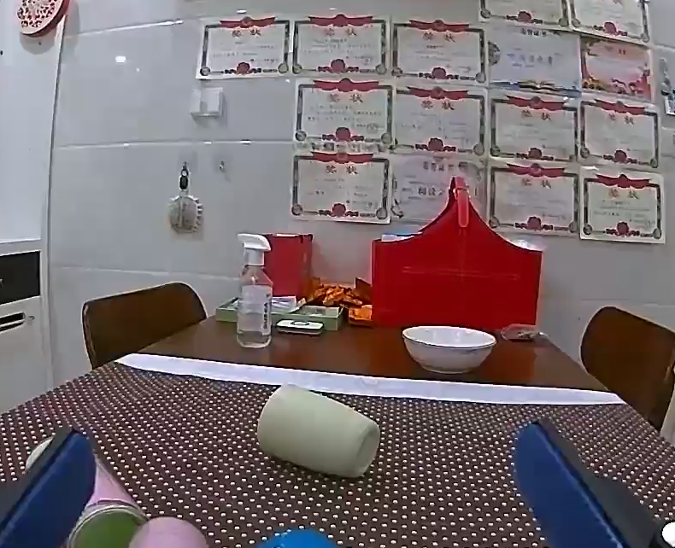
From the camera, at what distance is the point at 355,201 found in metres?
1.46

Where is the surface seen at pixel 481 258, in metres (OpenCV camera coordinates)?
(0.342, -0.038, 1.225)

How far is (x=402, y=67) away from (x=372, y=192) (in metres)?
0.37

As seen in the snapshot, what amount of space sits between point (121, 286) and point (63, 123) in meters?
0.59

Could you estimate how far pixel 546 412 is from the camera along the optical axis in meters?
0.69

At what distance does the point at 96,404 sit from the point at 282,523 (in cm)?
35.7

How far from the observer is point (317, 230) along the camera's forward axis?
1.48 m

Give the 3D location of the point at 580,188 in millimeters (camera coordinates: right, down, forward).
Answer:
(692, -243, 1377)

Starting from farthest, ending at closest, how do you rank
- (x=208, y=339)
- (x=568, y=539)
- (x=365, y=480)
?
(x=208, y=339) > (x=365, y=480) > (x=568, y=539)

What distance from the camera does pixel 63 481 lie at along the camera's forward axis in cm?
9.2

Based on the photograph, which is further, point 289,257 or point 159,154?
point 159,154

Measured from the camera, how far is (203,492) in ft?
1.48

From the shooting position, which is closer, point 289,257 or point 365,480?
point 365,480

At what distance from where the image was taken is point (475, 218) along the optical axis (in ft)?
3.98

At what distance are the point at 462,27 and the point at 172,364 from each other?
1.19 metres

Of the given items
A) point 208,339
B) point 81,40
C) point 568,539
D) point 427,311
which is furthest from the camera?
point 81,40

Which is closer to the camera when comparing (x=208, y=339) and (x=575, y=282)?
(x=208, y=339)

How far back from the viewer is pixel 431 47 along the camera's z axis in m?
1.39

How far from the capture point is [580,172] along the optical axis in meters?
1.37

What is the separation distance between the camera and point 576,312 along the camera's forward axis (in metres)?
1.41

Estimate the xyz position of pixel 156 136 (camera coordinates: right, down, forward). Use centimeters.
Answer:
(-54.5, -42.3, 150.6)

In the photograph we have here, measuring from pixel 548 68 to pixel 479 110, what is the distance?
0.25 metres

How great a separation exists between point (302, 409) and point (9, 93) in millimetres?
1684
